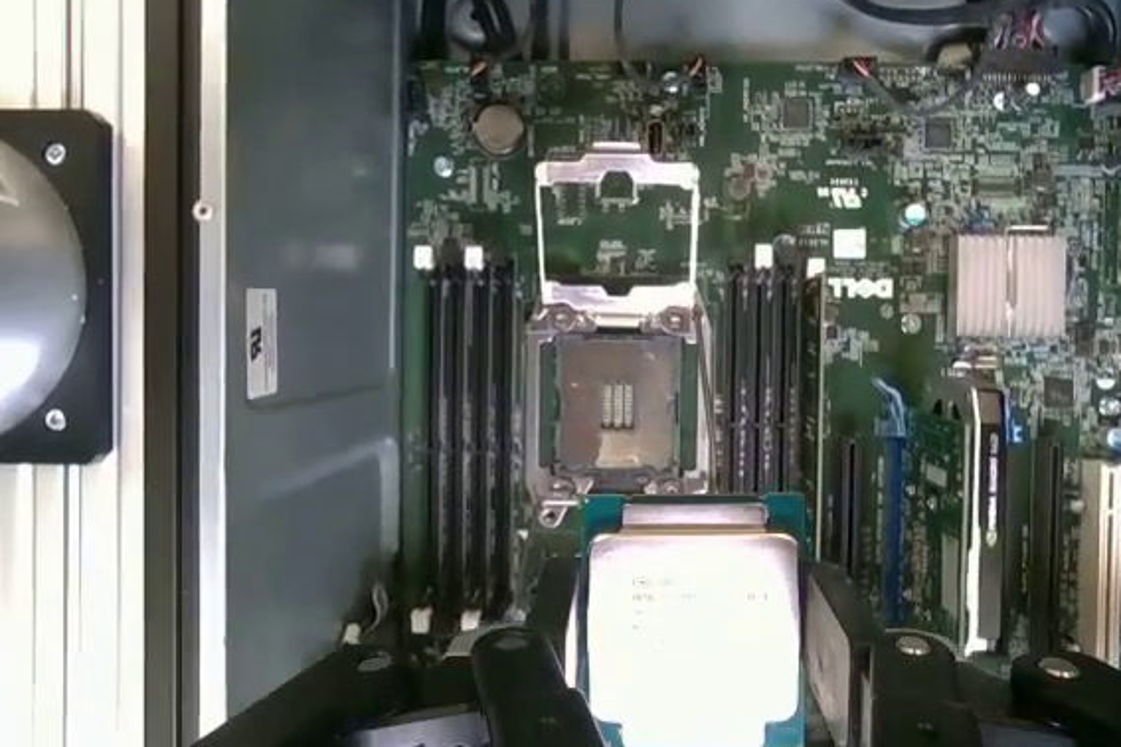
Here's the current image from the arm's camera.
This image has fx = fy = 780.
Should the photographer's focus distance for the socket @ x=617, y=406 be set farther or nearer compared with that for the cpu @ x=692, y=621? farther
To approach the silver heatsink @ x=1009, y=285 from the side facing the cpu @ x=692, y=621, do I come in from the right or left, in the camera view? left
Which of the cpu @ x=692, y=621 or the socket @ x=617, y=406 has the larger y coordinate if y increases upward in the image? the socket
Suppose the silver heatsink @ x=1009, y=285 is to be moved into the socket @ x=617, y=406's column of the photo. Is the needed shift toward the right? no
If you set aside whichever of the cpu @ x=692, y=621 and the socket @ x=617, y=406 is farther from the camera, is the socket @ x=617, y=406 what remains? no
